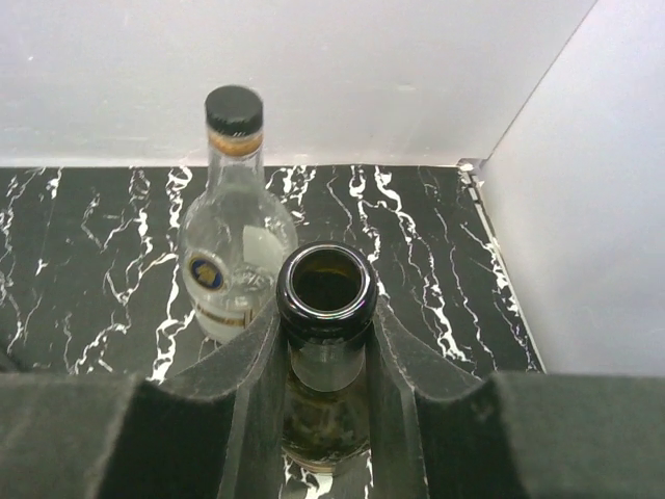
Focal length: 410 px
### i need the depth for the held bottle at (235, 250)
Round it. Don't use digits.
Twenty-seven centimetres

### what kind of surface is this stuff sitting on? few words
Black marble-look surface with white veins

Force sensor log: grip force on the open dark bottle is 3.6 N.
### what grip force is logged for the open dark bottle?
The logged grip force on the open dark bottle is 3.6 N.

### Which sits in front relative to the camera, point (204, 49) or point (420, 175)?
Point (204, 49)

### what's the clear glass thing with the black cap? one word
Bottle

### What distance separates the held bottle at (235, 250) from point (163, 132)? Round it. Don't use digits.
Twenty-seven centimetres

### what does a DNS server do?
It translates domain names into IP addresses so computers can find each other on a network.

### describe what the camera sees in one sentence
Two gripper fingers are around an open dark glass bottle, with a capped clear bottle behind it on a black and white marbled surface next to pale walls.

